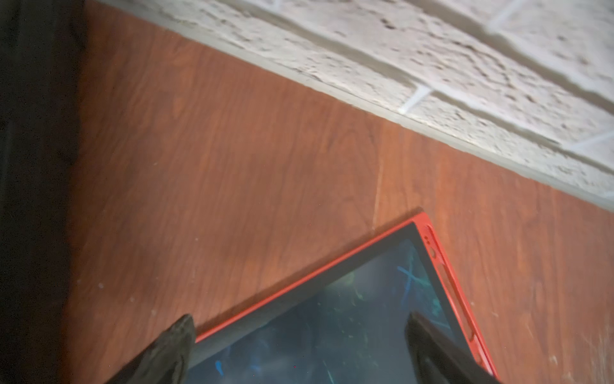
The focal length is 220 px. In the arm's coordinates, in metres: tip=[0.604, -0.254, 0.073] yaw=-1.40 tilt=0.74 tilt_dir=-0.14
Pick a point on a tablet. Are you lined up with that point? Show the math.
Tablet: pixel (322, 332)
Where the gripper would land if lowered vertically: (283, 297)
Error right in the picture ≈ 0.027 m
Error up in the picture ≈ -0.022 m
Picture right, in the arm's axes = (cos(yaw), sin(yaw)) = (cos(-1.40), sin(-1.40)) = (0.170, -0.985)
Picture up, in the arm's axes = (-sin(yaw), cos(yaw)) = (0.985, 0.170)
Move = error right * picture right + error up * picture up = 0.027 * (0.170, -0.985) + (-0.022) * (0.985, 0.170) = (-0.017, -0.030) m
Goal = tip + move = (0.604, -0.254) + (-0.017, -0.030) = (0.587, -0.284) m
Length of the move = sqrt((-0.017)^2 + (-0.030)^2) = 0.034 m
Lined up (within 0.02 m)? 0.034 >= 0.02, so no
